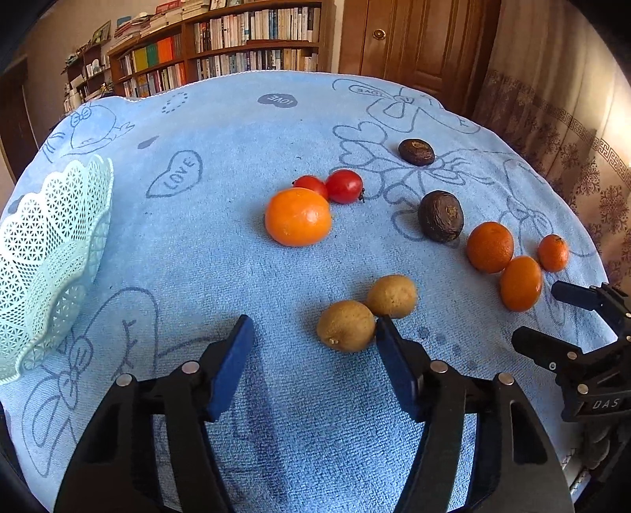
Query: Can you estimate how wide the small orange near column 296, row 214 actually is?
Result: 4.0 cm
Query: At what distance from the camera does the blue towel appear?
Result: 8.8 cm
